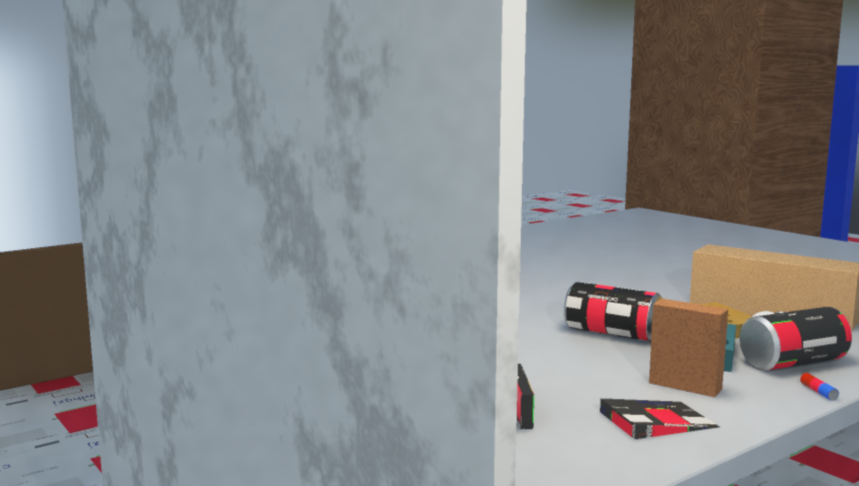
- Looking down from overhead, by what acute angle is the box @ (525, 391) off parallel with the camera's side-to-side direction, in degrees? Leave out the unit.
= 88
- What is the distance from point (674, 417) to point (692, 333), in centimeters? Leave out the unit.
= 11.4
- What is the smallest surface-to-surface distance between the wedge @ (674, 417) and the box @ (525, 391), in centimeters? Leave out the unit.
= 7.8
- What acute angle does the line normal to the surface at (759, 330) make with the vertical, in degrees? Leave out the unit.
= 90
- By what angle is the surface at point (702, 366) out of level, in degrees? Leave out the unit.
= 90
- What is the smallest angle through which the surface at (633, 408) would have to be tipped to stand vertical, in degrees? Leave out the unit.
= 81
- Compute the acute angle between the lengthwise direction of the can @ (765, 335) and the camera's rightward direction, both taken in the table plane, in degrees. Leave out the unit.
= 22
